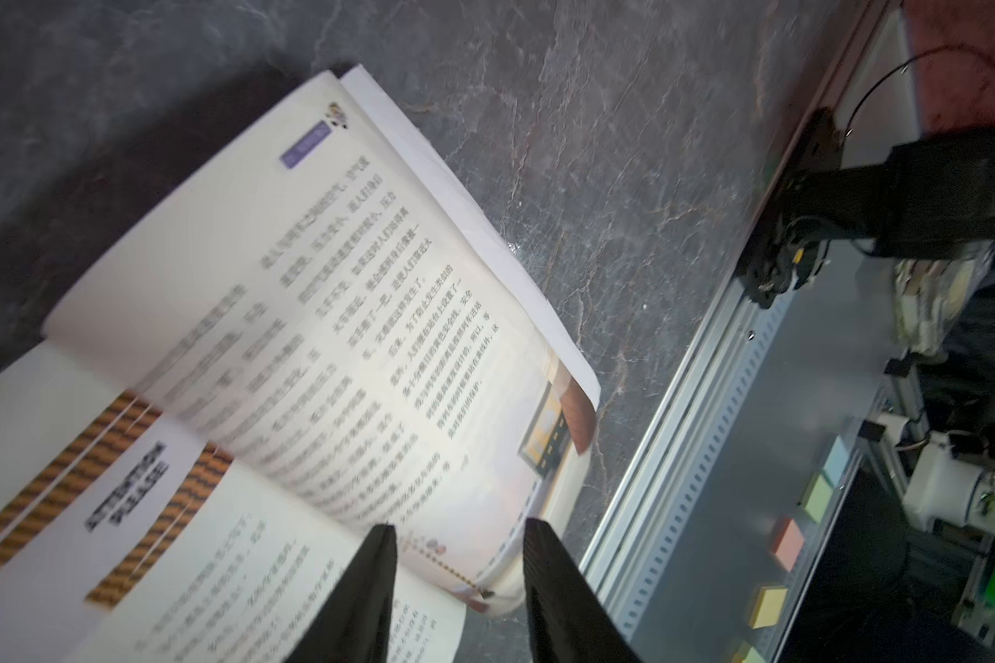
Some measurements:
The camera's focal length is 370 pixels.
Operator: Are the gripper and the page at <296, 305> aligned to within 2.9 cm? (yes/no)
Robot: no
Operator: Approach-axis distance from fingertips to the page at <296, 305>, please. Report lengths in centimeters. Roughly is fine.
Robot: ~7 cm
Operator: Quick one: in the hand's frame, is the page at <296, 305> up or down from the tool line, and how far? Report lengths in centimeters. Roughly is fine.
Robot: up 3 cm
